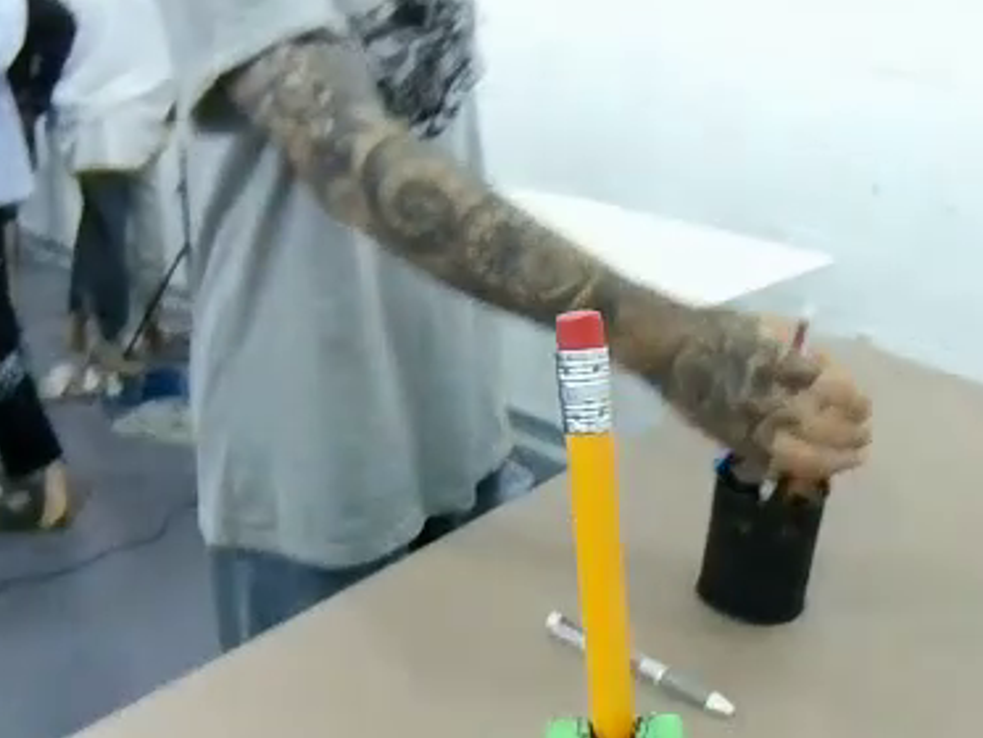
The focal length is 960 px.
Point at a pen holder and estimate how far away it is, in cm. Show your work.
Position in the image: (762, 539)
Edges: (706, 536), (812, 558)
Apparent size = √((812 − 706)² + (558 − 536)²) = 108 px
Actual size ≈ 7.5 cm
Depth = focal length × actual size / apparent size = 960 × 7.5 / 108 = 66.7 cm
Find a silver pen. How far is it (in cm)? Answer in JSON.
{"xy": [710, 705], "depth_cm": 57.1}
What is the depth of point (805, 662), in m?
0.623
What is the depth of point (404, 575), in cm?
67.5
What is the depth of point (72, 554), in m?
2.127
